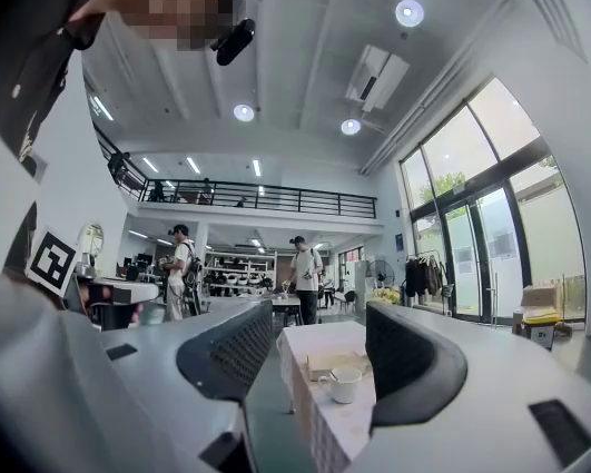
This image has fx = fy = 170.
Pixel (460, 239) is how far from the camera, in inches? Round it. 93
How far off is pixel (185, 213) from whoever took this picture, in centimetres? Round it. 406
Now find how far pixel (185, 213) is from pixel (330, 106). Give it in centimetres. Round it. 498
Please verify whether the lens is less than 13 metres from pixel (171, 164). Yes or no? Yes
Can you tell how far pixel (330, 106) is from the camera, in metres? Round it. 3.94
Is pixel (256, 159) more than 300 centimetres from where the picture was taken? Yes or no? Yes
